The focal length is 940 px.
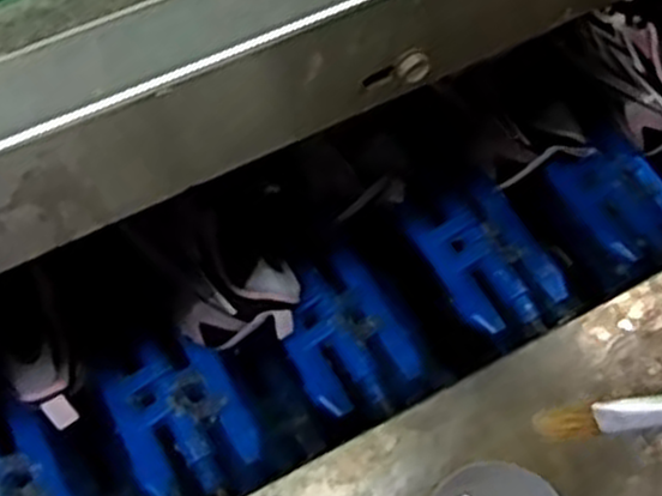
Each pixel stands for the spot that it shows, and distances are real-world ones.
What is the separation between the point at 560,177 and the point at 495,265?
0.11m

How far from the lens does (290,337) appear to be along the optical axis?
74.9cm

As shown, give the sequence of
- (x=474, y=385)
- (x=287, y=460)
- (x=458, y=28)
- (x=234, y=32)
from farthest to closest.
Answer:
(x=287, y=460) > (x=474, y=385) > (x=458, y=28) > (x=234, y=32)

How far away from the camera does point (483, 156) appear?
812mm

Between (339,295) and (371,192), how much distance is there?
9.2 centimetres

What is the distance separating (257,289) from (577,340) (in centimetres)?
24.8

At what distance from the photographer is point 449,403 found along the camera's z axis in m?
0.69

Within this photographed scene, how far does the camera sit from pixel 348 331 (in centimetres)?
75.4

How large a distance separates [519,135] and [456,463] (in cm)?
29.3

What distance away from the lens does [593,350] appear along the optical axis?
2.325ft

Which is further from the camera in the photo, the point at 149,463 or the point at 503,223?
the point at 503,223

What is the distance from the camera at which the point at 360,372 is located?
0.75 meters

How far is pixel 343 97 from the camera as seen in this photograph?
0.42m

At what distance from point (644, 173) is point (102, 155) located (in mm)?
587

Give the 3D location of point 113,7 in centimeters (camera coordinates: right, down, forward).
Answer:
(-8.4, -9.4, 37.5)

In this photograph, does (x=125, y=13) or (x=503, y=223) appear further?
(x=503, y=223)

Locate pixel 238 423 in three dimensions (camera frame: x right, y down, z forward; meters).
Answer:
(-0.072, 0.138, 0.737)

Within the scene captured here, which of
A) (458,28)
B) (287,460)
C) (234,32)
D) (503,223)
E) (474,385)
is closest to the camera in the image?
(234,32)

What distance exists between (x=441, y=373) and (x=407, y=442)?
11.25 inches

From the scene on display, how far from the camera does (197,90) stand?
39.8cm

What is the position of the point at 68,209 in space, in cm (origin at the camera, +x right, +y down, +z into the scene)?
(-10.6, -1.6, 38.9)

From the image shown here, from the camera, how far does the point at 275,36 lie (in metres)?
0.37

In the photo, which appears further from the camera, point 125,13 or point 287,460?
point 287,460
